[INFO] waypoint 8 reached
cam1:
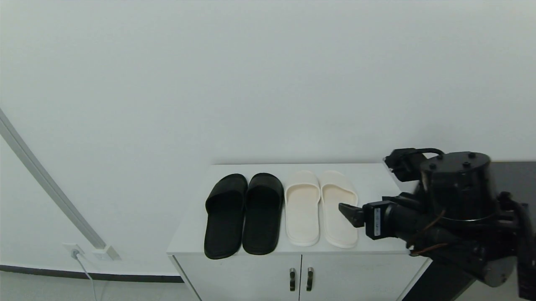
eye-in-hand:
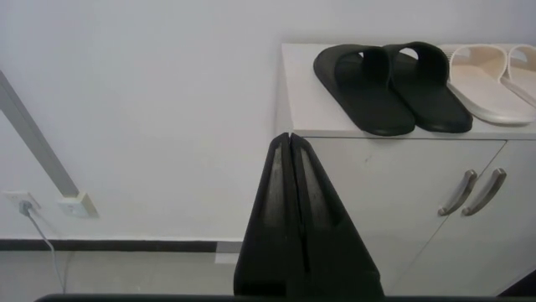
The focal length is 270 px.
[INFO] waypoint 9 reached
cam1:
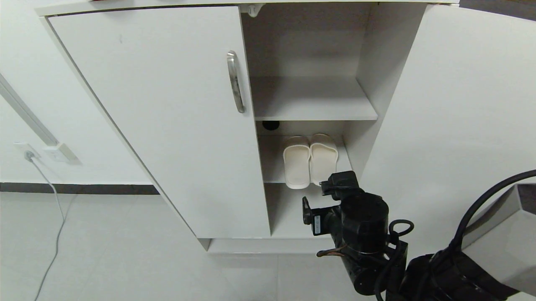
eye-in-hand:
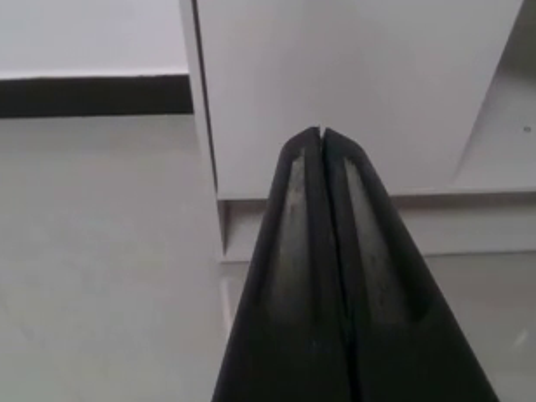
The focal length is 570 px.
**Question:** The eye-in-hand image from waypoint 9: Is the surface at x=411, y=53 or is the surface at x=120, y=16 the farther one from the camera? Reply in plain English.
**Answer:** It would be the surface at x=120, y=16.

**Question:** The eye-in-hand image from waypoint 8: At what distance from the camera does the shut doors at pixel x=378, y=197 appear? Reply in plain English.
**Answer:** Looks like 33.7cm.

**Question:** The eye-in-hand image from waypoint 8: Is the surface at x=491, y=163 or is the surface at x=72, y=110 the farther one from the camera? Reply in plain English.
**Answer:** The surface at x=72, y=110.

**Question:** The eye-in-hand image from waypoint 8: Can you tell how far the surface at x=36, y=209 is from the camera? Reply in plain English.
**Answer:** About 72.5cm from the camera.

